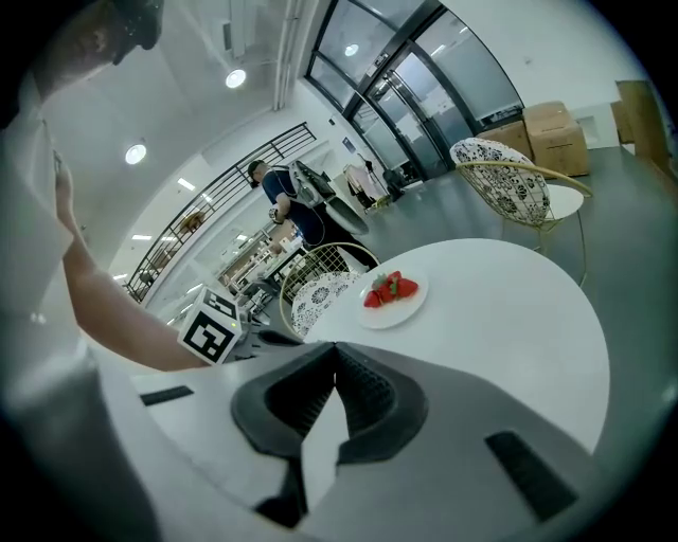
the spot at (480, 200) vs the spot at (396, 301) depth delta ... 1.13 m
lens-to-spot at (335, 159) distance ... 4.34 m
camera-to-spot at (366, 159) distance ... 3.55 m
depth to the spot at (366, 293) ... 0.35 m
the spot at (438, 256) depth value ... 0.28 m
